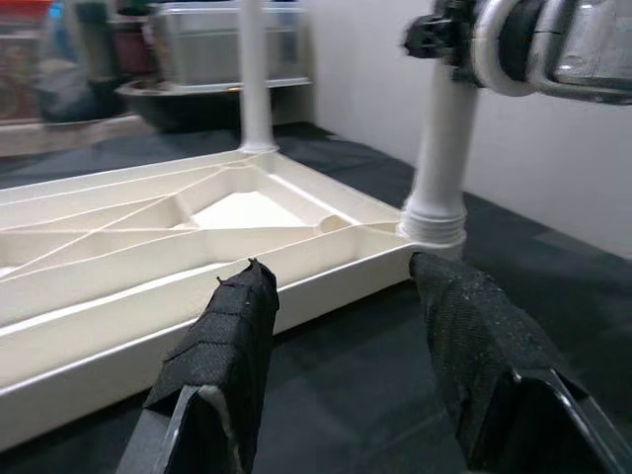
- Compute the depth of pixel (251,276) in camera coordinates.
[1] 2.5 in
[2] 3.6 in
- 2
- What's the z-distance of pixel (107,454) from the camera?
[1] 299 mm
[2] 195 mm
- 2
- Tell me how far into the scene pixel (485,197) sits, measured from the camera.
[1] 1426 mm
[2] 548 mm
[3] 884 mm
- 2
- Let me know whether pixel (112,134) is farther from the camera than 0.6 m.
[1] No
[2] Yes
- 2
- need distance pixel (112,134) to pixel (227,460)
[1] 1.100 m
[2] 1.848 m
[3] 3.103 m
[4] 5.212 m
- 1
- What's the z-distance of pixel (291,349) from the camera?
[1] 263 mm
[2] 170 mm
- 1
